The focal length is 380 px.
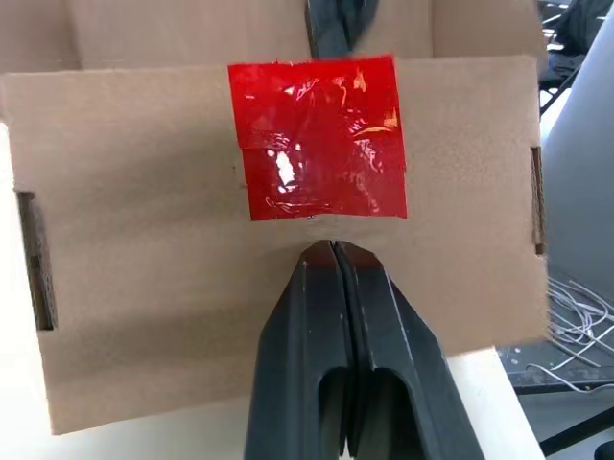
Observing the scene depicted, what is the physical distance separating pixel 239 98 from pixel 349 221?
0.136 ft

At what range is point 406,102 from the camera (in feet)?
0.324

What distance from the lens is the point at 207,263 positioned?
9.3cm

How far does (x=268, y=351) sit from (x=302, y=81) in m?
0.066

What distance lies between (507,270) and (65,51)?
193 mm

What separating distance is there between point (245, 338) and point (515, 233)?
82 mm

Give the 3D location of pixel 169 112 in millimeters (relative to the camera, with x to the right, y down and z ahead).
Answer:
(-33, -29, 90)

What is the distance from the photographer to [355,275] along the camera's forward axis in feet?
0.241

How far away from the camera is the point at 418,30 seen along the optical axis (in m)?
0.187

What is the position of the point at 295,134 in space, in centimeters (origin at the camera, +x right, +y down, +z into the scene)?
(-0.3, -2.4, 9.4)

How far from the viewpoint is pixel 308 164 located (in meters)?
0.094

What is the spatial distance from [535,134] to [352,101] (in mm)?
55

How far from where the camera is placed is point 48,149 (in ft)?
0.284

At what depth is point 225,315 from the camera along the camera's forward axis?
0.308 feet

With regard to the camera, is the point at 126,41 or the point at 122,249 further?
the point at 126,41

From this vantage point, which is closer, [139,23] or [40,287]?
[40,287]

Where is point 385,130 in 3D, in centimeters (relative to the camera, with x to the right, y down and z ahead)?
(2.1, -2.6, 9.8)

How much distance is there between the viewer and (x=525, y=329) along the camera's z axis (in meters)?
0.112

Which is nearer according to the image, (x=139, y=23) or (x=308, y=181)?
(x=308, y=181)

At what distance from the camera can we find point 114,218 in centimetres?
9.1

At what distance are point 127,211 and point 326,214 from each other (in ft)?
0.162
